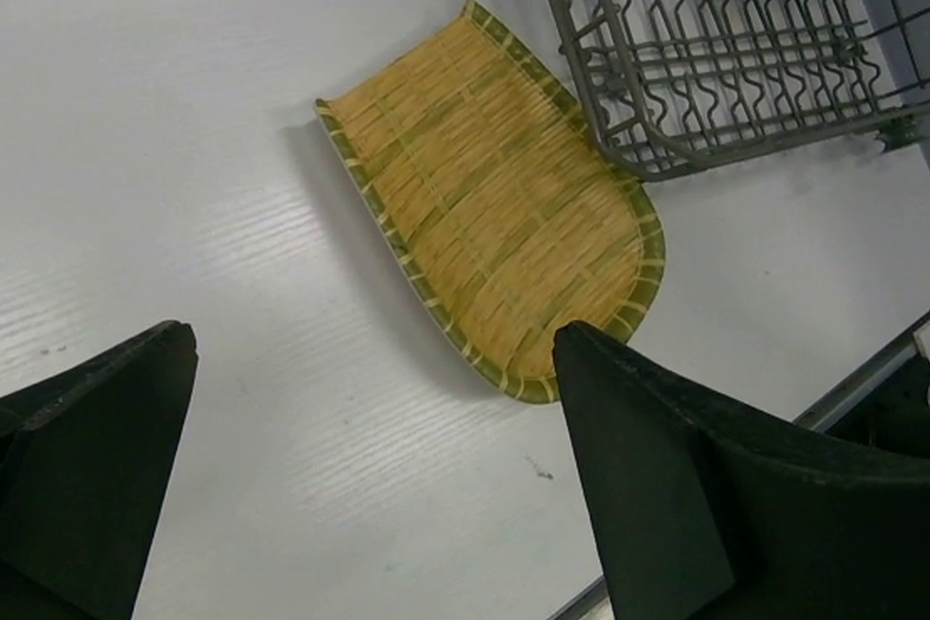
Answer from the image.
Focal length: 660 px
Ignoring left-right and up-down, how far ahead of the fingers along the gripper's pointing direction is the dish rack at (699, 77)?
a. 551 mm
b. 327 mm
b

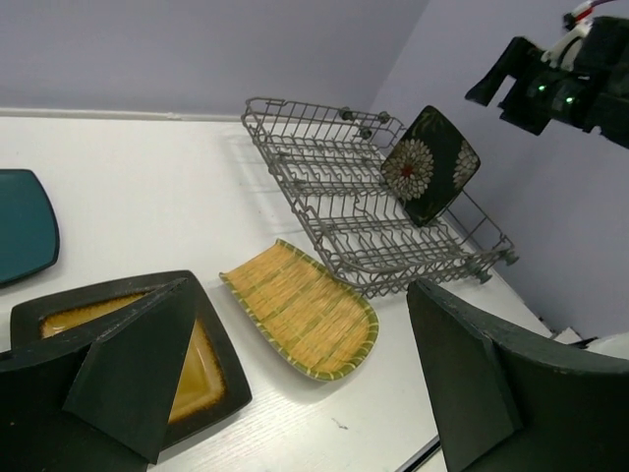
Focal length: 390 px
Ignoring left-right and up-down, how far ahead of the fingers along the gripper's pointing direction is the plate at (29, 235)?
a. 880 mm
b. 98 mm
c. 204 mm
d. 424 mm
c

